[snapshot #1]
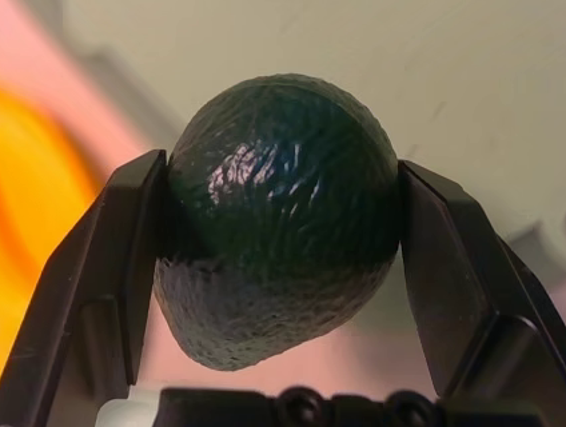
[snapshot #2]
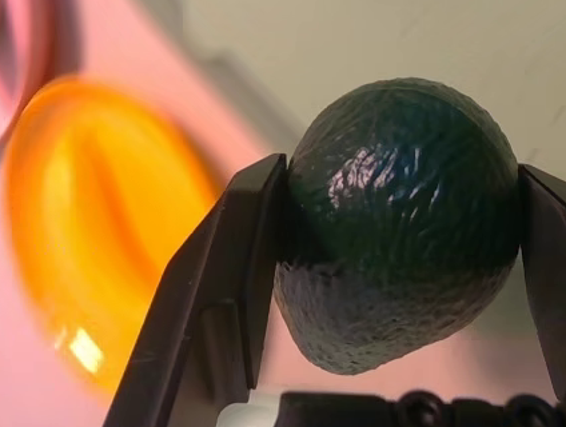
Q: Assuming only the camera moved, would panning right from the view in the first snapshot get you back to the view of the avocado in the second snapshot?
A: no
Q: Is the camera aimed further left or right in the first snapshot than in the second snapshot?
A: right
